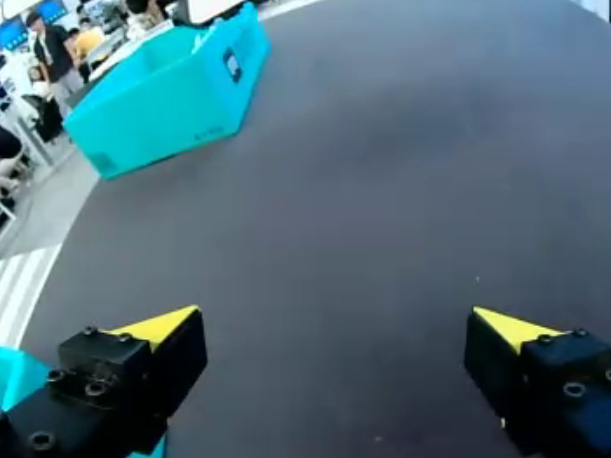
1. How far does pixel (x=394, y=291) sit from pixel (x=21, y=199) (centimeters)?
476.1
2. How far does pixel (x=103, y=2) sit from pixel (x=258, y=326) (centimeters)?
672.7
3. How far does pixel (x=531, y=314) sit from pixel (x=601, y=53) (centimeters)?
41.3
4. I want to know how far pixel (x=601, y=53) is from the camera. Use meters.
0.345
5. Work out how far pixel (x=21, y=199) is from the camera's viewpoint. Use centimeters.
347.9
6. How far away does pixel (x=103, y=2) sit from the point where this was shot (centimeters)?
467.7
